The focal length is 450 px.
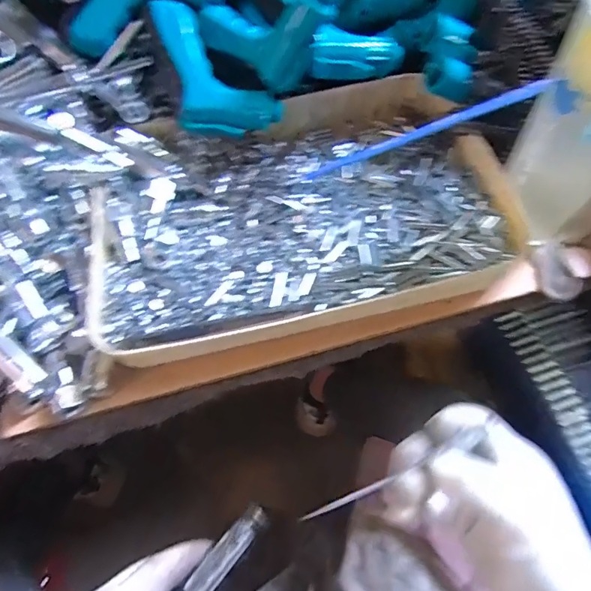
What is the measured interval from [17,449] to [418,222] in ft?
1.148

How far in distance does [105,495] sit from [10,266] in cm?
65.1

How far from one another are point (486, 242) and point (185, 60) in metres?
0.287

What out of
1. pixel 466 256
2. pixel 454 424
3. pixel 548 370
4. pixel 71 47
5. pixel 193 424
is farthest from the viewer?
pixel 193 424

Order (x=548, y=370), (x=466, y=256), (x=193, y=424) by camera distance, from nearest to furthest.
(x=466, y=256) → (x=548, y=370) → (x=193, y=424)

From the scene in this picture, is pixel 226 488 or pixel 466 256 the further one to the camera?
pixel 226 488

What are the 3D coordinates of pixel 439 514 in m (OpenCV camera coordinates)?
(0.095, 0.144, 0.295)

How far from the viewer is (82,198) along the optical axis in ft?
1.176

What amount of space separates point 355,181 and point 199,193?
5.53 inches

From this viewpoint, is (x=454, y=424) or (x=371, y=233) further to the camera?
(x=371, y=233)

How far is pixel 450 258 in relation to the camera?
1.100 ft

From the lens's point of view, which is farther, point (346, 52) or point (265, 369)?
point (346, 52)

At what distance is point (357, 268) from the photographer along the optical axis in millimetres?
331

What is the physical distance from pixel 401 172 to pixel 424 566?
13.64 inches

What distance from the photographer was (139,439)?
871mm

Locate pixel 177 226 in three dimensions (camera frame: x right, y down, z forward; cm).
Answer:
(-9.7, -5.6, 36.7)

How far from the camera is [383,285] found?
32.5cm

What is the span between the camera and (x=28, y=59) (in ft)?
1.241

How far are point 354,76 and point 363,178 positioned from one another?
3.47 inches

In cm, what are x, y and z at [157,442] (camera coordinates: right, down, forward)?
(-27.6, 29.4, 89.2)

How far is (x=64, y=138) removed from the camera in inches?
14.04

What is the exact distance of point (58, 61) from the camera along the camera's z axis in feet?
1.268

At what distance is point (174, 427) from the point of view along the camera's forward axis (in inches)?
36.11
